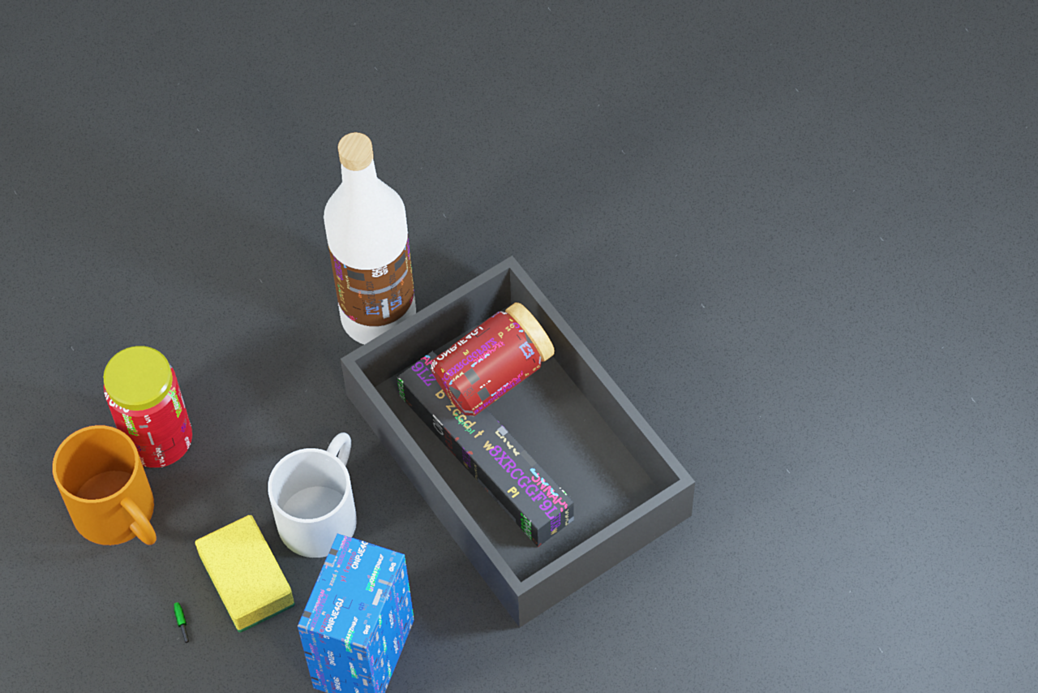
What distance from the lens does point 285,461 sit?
225.3cm

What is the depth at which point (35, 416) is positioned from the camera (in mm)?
2369

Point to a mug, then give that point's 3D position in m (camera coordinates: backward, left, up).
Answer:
[105, 486], at (-2.327, 0.400, -0.135)

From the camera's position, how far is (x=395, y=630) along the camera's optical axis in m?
2.19

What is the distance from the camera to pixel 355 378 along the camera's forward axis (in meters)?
2.30

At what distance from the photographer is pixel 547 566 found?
220.1 centimetres

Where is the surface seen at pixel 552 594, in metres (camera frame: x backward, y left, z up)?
(-2.238, -0.031, -0.230)

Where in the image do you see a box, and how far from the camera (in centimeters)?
(489, 456), 229.0 centimeters

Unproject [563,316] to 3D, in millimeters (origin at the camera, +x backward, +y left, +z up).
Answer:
(-2413, -44, 30)

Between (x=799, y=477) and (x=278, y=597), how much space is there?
0.51 metres

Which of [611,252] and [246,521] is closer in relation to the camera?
[246,521]

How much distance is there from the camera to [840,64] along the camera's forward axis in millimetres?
2555

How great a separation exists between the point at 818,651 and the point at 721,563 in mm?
124

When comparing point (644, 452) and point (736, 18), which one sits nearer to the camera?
point (644, 452)

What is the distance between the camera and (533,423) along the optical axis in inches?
92.62

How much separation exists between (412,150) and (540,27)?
206 mm

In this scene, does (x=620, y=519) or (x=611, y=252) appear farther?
(x=611, y=252)

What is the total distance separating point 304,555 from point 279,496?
0.06 m

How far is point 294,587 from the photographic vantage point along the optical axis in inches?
89.63
